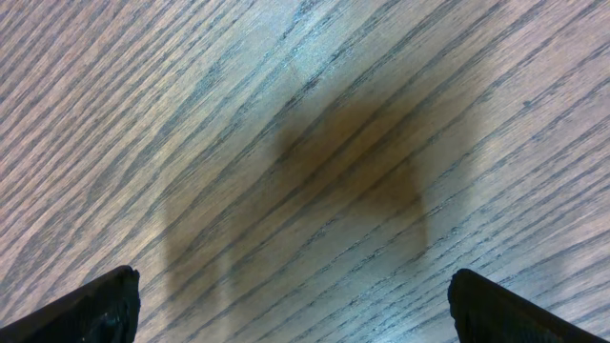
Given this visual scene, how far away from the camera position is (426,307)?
11.5cm

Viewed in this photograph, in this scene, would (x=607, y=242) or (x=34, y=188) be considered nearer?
(x=607, y=242)

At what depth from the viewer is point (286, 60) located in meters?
0.104

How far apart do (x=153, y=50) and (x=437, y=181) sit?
4.32 inches

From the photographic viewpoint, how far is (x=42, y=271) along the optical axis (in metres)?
0.132

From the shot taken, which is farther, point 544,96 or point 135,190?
point 135,190

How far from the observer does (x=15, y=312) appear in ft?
0.453

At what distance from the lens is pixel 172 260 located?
124 millimetres

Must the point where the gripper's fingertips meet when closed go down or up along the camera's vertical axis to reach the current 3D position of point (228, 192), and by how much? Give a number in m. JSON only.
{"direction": "up", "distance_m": 0.026}

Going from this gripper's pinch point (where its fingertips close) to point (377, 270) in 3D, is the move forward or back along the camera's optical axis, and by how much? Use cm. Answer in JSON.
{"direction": "forward", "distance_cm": 2.0}

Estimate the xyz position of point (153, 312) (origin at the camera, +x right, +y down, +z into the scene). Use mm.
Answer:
(-63, 61, 130)

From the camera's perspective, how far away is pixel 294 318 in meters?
0.123

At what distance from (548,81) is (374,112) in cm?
5.4

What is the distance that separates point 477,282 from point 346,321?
5.6 centimetres

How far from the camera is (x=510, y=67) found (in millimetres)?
97

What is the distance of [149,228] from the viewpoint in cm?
12.3

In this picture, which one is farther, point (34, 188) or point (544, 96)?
point (34, 188)

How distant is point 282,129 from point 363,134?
2.8 cm

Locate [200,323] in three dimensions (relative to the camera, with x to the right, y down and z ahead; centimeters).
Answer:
(-4.2, 6.4, 12.8)

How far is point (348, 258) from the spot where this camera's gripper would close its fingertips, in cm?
2.7

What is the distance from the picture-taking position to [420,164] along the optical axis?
105mm

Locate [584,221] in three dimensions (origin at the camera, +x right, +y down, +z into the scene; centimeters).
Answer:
(9.5, 1.7, 10.3)

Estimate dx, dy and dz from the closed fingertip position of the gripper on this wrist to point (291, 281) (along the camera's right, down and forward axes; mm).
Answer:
(-4, 8, 25)

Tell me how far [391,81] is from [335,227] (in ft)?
0.178

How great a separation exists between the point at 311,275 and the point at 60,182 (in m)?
0.107
